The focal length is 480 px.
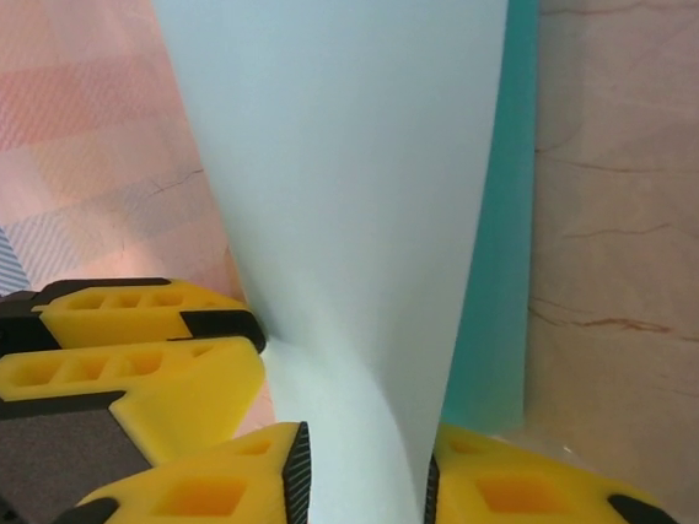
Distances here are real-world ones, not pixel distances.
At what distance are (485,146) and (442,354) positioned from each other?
41 mm

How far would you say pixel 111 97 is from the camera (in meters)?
0.17

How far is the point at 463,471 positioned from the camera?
2.68 inches

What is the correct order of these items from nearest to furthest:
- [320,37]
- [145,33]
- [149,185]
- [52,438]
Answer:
1. [320,37]
2. [52,438]
3. [145,33]
4. [149,185]

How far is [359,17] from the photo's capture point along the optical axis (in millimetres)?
75

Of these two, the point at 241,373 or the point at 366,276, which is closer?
the point at 366,276

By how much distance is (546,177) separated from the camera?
6.6cm

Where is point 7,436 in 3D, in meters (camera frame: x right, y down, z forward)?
(-0.073, 0.037, 0.102)

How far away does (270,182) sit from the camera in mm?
113

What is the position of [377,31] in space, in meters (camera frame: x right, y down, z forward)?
(0.004, -0.035, 0.074)

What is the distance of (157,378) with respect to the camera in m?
0.11

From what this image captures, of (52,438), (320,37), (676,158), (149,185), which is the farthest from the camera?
(149,185)

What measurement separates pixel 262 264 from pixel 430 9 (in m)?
0.08

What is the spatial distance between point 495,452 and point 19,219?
1.678 feet

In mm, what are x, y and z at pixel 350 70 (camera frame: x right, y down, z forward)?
(0, -32, 81)

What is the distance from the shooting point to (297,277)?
0.397 ft

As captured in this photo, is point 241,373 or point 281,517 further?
point 241,373

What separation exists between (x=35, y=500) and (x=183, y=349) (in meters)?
0.05

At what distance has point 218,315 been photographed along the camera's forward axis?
145 millimetres

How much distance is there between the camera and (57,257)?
0.38 meters

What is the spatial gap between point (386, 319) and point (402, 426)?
2.7cm

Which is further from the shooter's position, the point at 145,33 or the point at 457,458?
the point at 145,33
